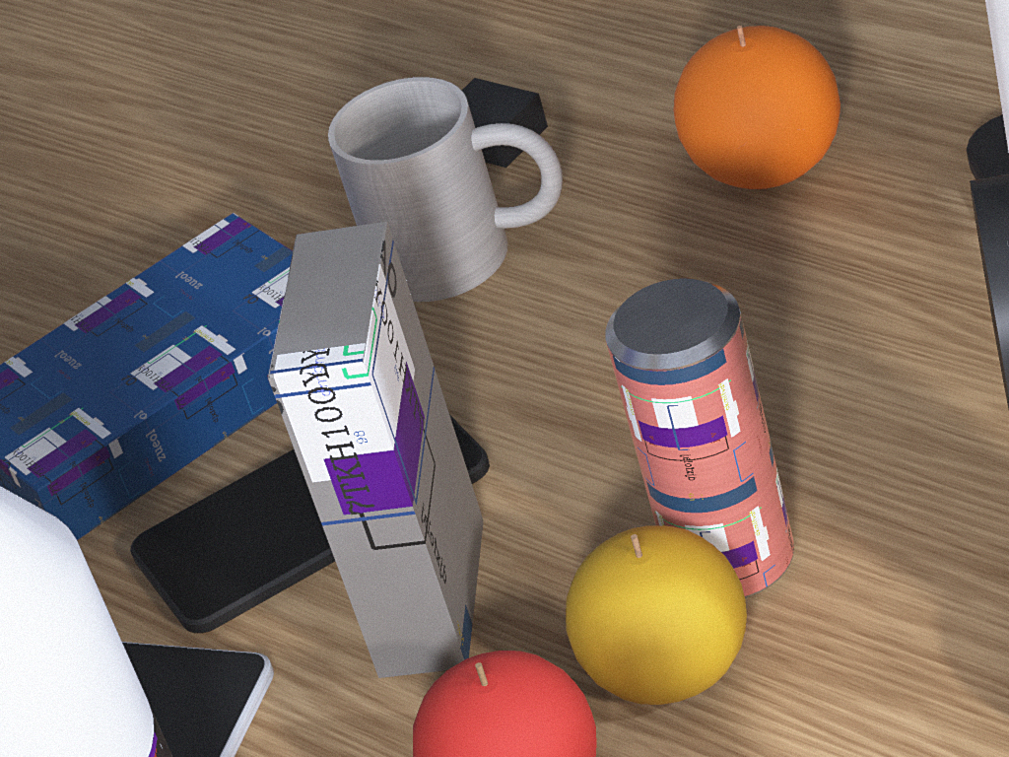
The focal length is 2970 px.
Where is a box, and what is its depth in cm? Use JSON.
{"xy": [378, 448], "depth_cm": 113.8}
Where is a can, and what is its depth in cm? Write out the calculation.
Pixel: (702, 424)
Endpoints: (638, 457), (765, 422)
Size in pixels = sqrt((765 - 638)^2 + (457 - 422)^2) = 132 px
Physical size ≈ 5.2 cm
Depth = focal length * physical size / size in pixels = 2970 * 5.2 / 132 = 117.0 cm
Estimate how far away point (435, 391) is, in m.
1.221
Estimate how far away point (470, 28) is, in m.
1.582
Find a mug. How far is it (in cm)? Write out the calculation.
Pixel: (435, 181)
Endpoints: (379, 86), (505, 254)
Size in pixels = sqrt((505 - 379)^2 + (254 - 86)^2) = 210 px
Physical size ≈ 10.0 cm
Depth = focal length * physical size / size in pixels = 2970 * 10.0 / 210 = 141.4 cm
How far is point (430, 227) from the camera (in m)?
1.380
